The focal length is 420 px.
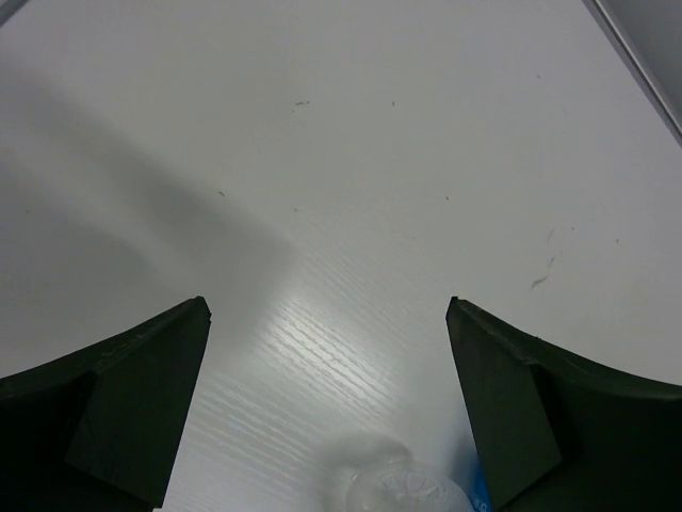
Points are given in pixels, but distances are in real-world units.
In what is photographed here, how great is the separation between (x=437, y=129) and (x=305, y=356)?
176mm

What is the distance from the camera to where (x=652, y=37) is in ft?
1.294

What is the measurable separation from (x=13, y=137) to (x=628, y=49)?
19.57 inches

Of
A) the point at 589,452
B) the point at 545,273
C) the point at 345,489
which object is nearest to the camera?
the point at 589,452

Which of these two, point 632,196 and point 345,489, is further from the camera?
point 632,196

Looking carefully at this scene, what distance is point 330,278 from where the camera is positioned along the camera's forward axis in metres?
0.258

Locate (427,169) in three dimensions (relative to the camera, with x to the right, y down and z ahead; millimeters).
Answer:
(57, -60, 285)

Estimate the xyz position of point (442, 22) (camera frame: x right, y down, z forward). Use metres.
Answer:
(0.068, -0.162, 0.288)

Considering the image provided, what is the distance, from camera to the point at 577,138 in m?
0.345

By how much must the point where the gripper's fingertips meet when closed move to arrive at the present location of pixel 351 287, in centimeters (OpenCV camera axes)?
(1.1, 0.1, 11.4)

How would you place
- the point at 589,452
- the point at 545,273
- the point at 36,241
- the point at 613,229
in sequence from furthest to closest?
the point at 613,229, the point at 545,273, the point at 36,241, the point at 589,452

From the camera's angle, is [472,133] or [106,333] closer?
[106,333]

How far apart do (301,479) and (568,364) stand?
0.214 m

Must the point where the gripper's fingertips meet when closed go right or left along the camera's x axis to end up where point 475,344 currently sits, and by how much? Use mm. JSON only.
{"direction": "right", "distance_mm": 44}

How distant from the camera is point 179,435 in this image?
12.4cm

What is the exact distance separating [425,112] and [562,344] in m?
0.217

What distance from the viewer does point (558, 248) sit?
0.338 metres

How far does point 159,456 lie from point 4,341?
5.39 inches

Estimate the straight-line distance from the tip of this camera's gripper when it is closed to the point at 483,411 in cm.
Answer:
6.2

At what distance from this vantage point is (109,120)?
20.8 centimetres

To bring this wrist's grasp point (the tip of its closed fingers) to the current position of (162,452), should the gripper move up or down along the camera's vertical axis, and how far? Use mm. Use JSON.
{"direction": "down", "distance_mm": 35}

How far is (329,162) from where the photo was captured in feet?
0.841

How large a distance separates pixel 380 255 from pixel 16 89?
208 millimetres

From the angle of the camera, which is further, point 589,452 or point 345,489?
point 345,489

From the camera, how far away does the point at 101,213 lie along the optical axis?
0.208 metres

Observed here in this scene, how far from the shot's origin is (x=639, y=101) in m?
0.378

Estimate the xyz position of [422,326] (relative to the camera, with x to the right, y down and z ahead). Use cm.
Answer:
(5.3, 4.8, 28.6)
